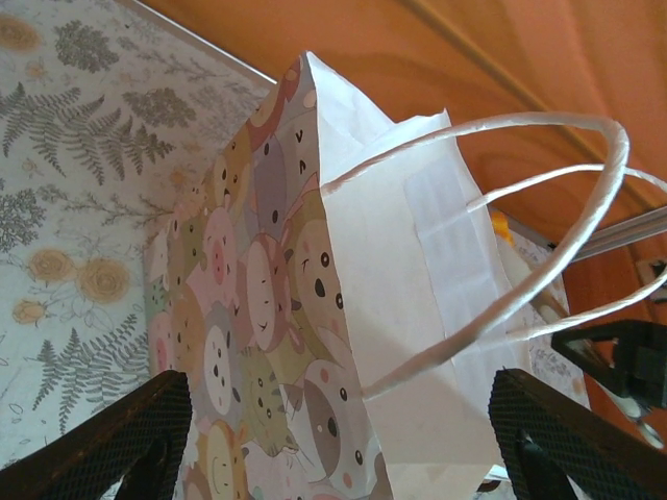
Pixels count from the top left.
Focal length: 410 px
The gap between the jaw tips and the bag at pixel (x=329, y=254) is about 6.0 cm.
